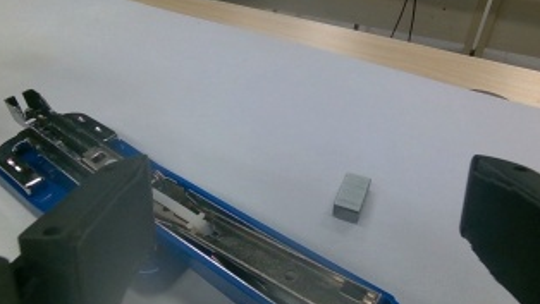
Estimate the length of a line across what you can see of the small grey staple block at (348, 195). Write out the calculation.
Real span ≈ 1.3 cm
Opposite edges: (337, 192), (363, 201)
Span in the image = sqrt((363 - 337)^2 + (201 - 192)^2) = 28 px
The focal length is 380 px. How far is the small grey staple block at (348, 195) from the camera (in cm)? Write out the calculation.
Distance from the camera = focal length * real span / span in the image = 380 * 1.3 / 28 = 17.6 cm
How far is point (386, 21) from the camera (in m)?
1.34
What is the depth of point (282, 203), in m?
0.19
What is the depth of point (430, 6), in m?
1.25
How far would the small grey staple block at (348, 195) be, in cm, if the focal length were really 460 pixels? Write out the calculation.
Distance from the camera = focal length * real span / span in the image = 460 * 1.3 / 28 = 21.4 cm
